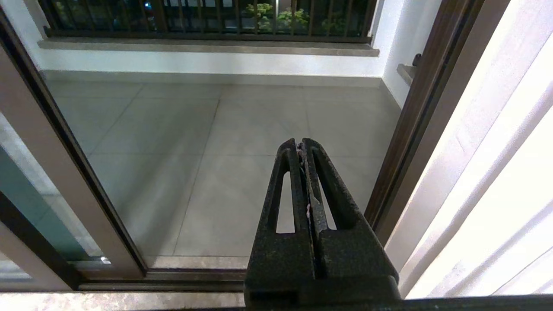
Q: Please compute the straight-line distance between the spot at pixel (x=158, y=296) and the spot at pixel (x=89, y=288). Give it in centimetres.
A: 25.3 cm
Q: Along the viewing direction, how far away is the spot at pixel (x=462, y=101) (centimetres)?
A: 32.3 cm
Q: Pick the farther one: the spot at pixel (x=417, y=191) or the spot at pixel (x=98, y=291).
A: the spot at pixel (x=98, y=291)
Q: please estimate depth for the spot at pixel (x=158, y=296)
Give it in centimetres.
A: 95.7 cm
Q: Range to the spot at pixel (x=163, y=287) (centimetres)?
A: 97.2 cm
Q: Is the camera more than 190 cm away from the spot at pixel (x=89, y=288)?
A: no
